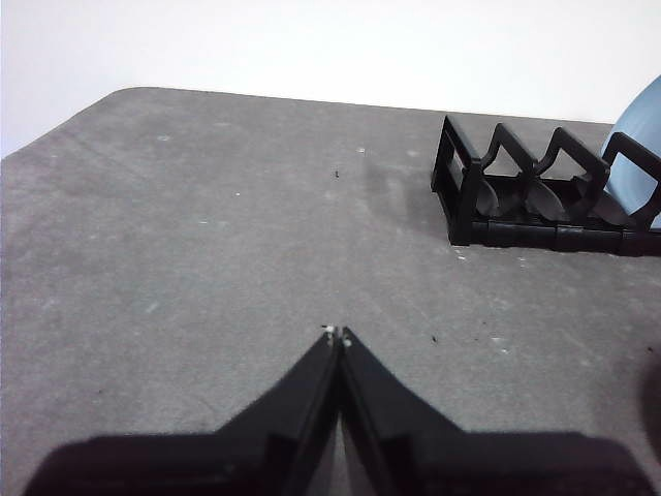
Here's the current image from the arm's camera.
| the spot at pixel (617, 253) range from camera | 16 inches |
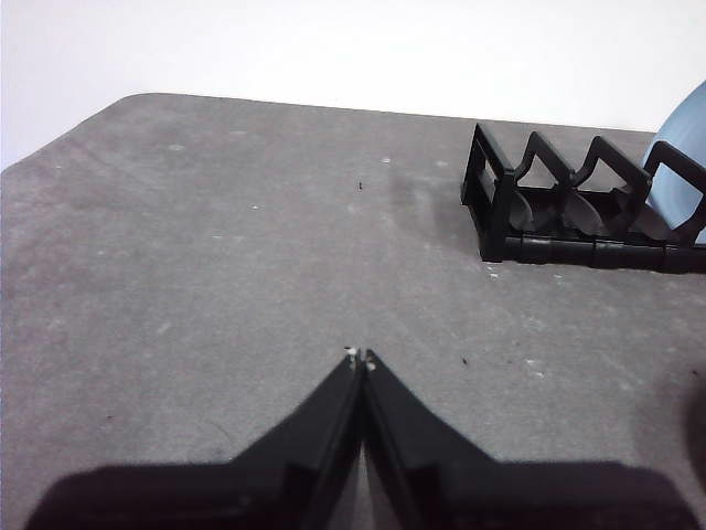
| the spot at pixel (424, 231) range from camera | 17 inches |
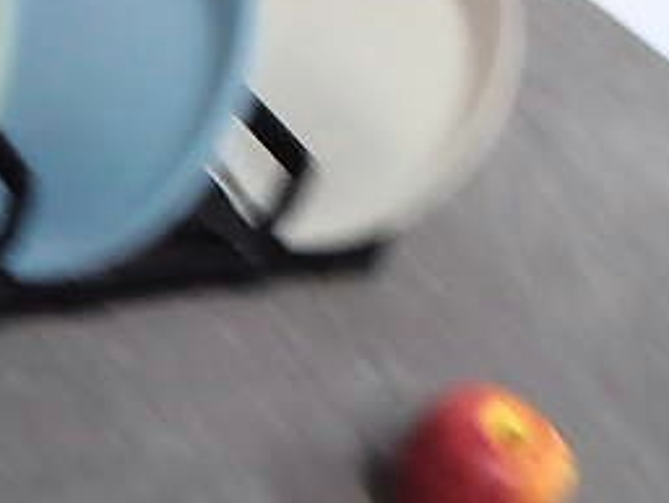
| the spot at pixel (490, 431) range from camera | 19 inches |
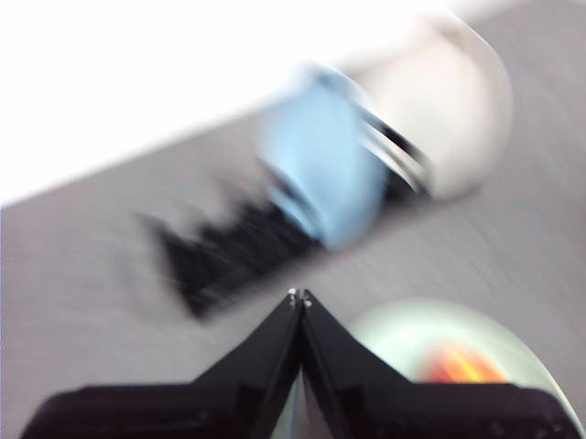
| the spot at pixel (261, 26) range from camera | 29 inches |
